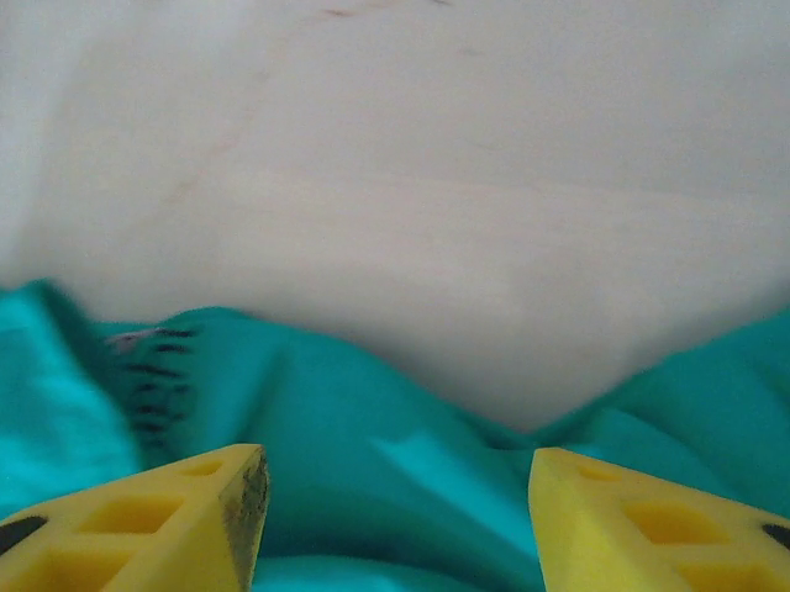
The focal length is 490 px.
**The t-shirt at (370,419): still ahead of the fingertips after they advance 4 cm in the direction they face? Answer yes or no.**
Yes

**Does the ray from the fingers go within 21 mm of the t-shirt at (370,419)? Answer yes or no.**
No

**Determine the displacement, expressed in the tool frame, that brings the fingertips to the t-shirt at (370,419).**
0.9 cm left, 3.9 cm down, 5.9 cm forward

